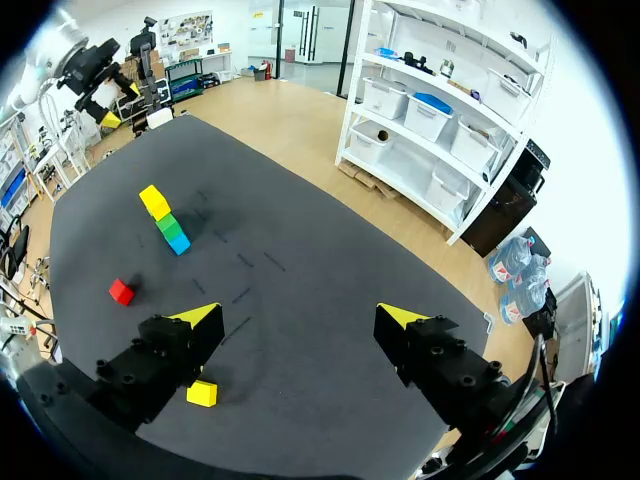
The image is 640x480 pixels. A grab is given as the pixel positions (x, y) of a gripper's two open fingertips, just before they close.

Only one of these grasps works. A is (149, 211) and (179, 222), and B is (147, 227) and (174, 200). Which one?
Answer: B

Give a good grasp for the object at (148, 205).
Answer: [[149, 224], [174, 204]]

